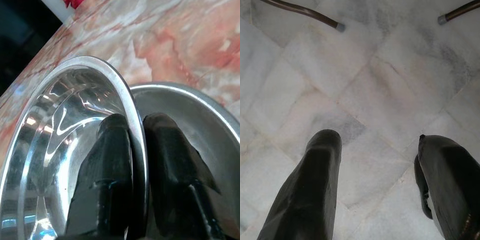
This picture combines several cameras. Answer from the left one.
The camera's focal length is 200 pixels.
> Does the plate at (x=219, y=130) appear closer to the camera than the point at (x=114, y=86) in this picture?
Nope.
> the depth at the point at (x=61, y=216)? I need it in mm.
155 mm.
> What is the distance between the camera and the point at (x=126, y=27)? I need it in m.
0.353 m.
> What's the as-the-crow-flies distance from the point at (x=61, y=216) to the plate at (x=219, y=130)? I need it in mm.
129 mm.
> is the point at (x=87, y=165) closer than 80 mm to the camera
Yep.
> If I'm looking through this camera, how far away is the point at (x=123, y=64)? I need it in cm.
28.5 cm.
